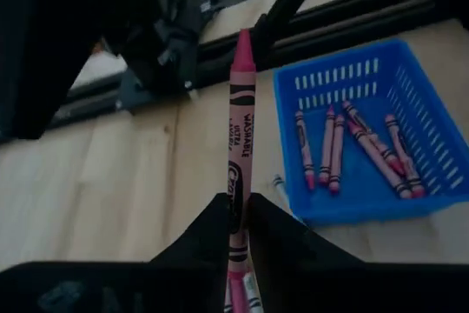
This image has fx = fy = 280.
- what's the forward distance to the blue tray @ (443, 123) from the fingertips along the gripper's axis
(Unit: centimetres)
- 9.2 cm
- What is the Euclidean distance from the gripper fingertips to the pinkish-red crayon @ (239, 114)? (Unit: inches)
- 1.5 in
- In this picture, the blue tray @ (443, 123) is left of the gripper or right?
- right
